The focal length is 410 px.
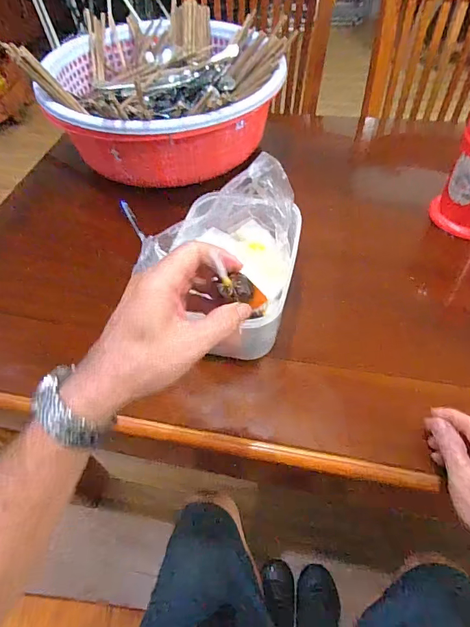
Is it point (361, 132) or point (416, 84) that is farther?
point (361, 132)

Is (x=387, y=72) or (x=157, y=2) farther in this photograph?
(x=387, y=72)

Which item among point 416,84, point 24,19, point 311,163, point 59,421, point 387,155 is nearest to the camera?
point 59,421

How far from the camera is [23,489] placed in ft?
0.899

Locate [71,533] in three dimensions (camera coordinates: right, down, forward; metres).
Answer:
(-0.403, 0.542, 0.996)

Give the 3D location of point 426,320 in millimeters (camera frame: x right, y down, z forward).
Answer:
(565, 22, 1197)

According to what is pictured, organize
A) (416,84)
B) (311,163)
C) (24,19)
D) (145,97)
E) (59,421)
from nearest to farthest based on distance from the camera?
1. (59,421)
2. (145,97)
3. (416,84)
4. (311,163)
5. (24,19)

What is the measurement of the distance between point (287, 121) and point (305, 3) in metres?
0.287

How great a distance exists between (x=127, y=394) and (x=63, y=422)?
0.149 feet

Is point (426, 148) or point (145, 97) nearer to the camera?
point (145, 97)

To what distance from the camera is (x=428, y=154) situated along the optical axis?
1059mm

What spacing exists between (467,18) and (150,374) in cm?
102.3

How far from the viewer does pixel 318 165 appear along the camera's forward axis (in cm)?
125.2

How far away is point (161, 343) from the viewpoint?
285 millimetres

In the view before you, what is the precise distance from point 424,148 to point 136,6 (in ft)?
2.478

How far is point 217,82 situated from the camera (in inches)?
29.05

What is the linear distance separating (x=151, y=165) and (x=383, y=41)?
2.139 ft

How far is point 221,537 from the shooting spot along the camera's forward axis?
615mm

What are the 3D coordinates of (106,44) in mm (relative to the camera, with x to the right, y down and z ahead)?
(-259, -543, 818)

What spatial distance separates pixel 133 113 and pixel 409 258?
0.878 m

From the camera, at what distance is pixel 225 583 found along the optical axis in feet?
1.864

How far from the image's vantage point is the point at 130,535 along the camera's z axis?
1.053 m

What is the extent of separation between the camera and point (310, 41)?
1084 mm
